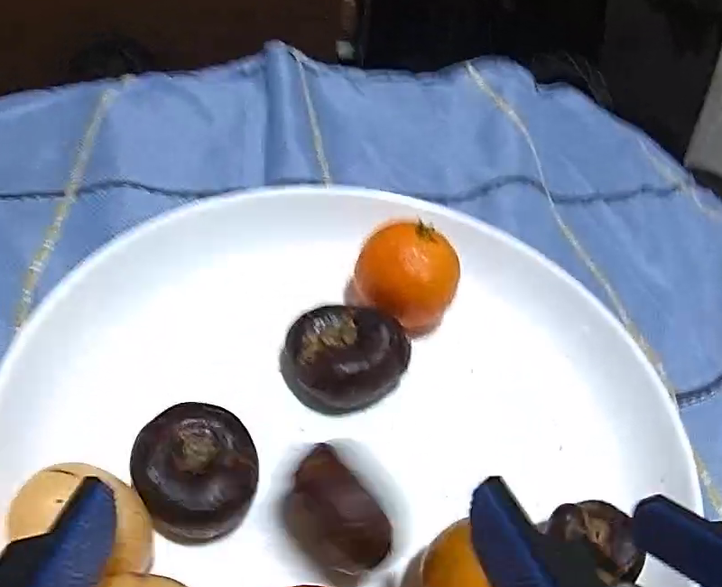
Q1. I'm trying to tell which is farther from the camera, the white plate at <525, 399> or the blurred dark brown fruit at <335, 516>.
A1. the white plate

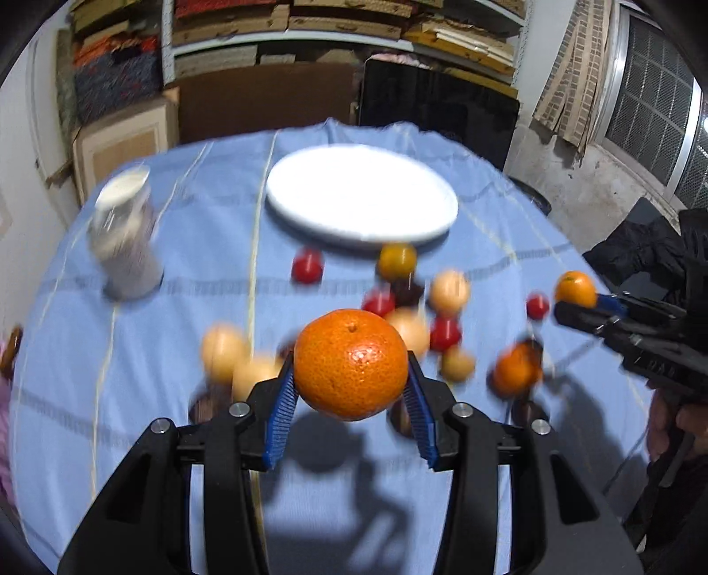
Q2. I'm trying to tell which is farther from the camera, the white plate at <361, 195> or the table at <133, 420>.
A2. the white plate

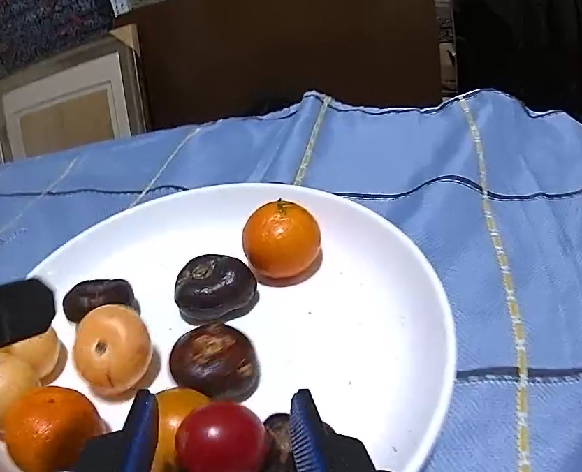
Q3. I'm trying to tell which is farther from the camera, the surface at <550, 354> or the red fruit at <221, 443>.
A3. the surface at <550, 354>

